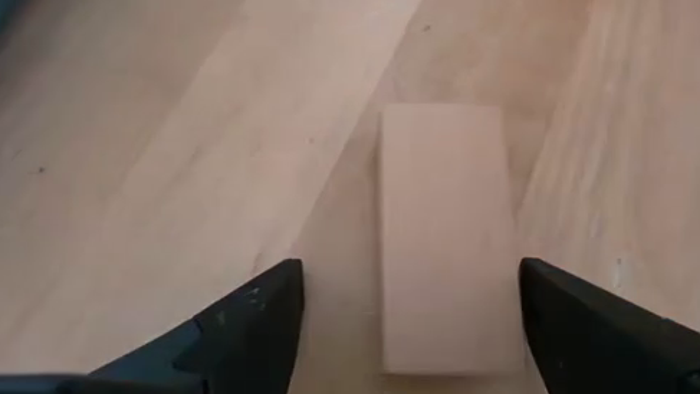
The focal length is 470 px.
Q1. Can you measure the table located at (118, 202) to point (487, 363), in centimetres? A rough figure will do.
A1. approx. 9 centimetres

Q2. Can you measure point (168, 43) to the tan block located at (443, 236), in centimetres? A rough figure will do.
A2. approx. 9 centimetres

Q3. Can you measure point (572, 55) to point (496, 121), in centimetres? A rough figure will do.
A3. approx. 4 centimetres

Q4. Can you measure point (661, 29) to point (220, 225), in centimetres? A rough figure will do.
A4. approx. 13 centimetres

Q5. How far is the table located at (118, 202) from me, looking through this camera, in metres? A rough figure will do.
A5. approx. 0.11 metres

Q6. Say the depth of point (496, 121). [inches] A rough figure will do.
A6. approx. 4 inches

